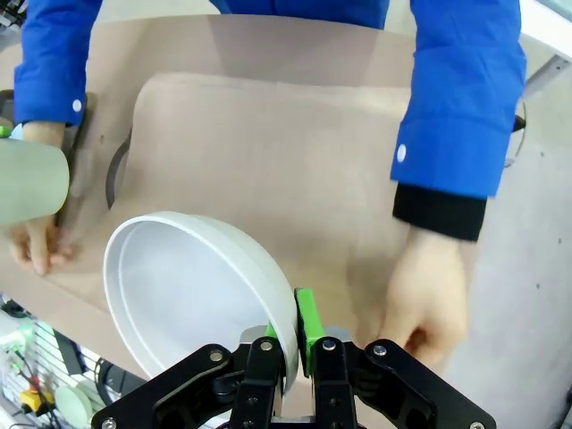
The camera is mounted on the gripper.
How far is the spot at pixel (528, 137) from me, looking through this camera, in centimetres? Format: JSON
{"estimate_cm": 118.1}
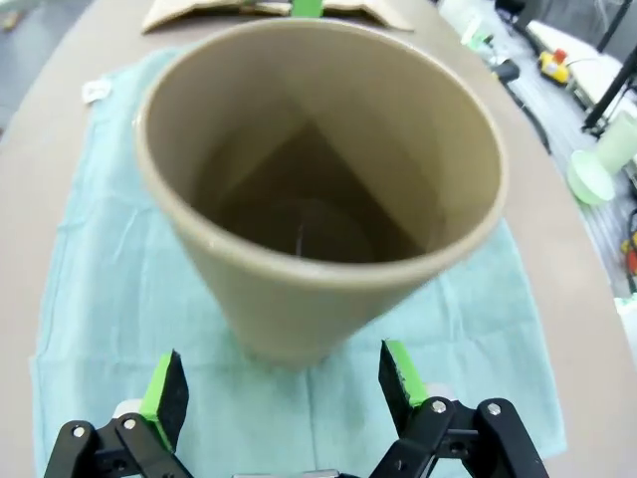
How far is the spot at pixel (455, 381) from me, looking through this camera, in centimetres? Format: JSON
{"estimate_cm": 20.7}
